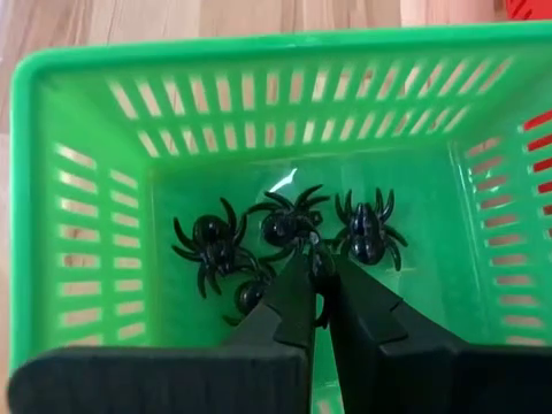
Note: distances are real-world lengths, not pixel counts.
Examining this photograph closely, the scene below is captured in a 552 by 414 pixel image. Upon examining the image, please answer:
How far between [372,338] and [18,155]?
84mm

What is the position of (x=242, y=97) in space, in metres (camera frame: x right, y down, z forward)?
(-0.010, -0.031, 0.107)

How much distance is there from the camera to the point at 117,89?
0.322ft

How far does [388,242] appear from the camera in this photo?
0.455 ft

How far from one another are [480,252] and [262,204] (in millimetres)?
85

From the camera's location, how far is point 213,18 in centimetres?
15.6

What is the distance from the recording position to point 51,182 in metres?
0.090

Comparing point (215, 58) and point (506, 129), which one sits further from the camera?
point (506, 129)

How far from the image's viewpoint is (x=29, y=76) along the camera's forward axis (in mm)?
87

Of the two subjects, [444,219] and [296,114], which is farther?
[444,219]

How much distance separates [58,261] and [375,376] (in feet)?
0.247

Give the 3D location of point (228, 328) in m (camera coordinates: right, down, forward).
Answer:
(-0.017, 0.043, 0.131)

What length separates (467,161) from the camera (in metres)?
0.143

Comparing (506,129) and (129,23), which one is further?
(129,23)

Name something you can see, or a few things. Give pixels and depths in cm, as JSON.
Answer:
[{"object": "green basket", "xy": [56, 173], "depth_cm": 9.3}]

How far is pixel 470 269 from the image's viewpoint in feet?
0.455

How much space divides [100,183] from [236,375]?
93 mm

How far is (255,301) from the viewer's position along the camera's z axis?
0.130m
